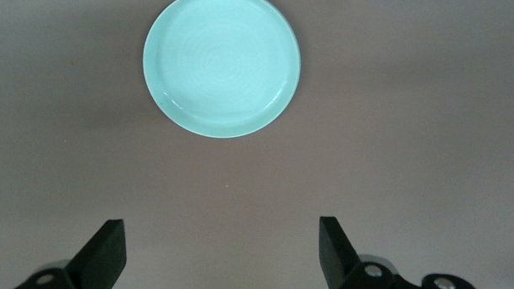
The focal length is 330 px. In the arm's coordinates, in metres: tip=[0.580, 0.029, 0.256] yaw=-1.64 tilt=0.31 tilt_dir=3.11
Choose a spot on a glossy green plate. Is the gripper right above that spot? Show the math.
Glossy green plate: pixel (223, 62)
Going straight down, the gripper lands at: (232, 69)
Gap right in the image ≈ -0.012 m
Gap up in the image ≈ 0.008 m
Image right, in the arm's axes = (cos(yaw), sin(yaw)) = (cos(-1.64), sin(-1.64)) = (-0.069, -0.998)
Image up, in the arm's axes = (-sin(yaw), cos(yaw)) = (0.998, -0.069)
Move = gap right · image right + gap up · image up = -0.012 · (-0.069, -0.998) + 0.008 · (0.998, -0.069) = (0.009, 0.011) m
Goal = tip + move = (0.580, 0.029) + (0.009, 0.011) = (0.589, 0.040) m
Length of the move = √(0.009² + 0.011²) = 0.014 m
Lined up (within 0.02 m)? 0.014 < 0.02, so yes
